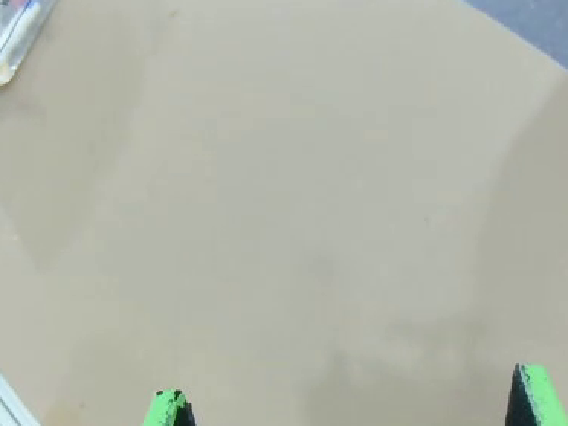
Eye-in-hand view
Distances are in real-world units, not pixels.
How far are pixel (x=136, y=263) and pixel (x=242, y=145) from each other? Reply in plain English.
The distance of pixel (x=136, y=263) from pixel (x=242, y=145) is about 14.9 centimeters.
Please report the distance between the lens and pixel (x=532, y=150). Reply in plain English.
In this image, the depth of pixel (x=532, y=150) is roughly 48.4 centimeters.
Report the point-to-point distance between pixel (x=92, y=161) and pixel (x=11, y=284). Reply in plain English.
The distance of pixel (x=92, y=161) from pixel (x=11, y=284) is about 15.2 centimeters.
From the camera's point of view, is pixel (x=29, y=312) more than 40 centimeters away? Write 1 for yes and 0 for no.
1
